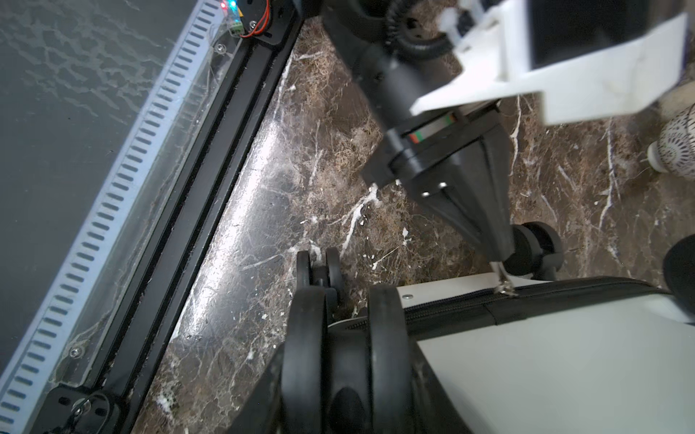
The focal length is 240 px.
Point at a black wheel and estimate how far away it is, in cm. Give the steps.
Pixel: (300, 378)
Edges: (283, 359), (321, 361)
Apparent size = sqrt((321 - 283)^2 + (361 - 359)^2) = 38 px
Real size ≈ 1.1 cm
Depth = focal length * real size / apparent size = 240 * 1.1 / 38 = 6.9 cm
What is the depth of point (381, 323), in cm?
7.6
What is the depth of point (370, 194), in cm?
31.4
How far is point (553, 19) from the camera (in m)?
0.081
